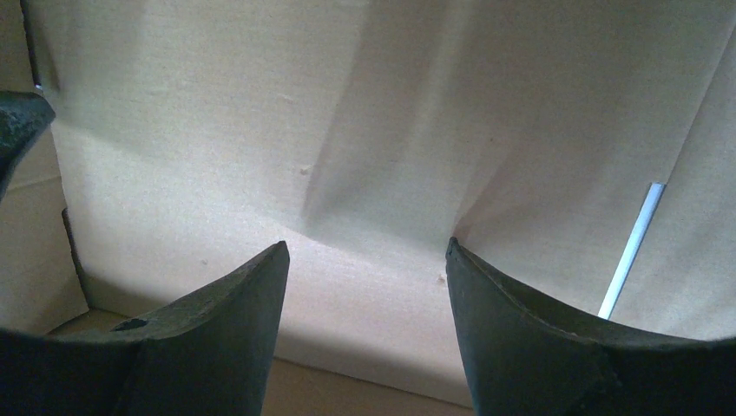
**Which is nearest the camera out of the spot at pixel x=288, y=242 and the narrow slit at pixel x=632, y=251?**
the narrow slit at pixel x=632, y=251

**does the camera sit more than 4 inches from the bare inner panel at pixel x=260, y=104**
yes

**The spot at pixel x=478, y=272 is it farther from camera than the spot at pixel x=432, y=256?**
no

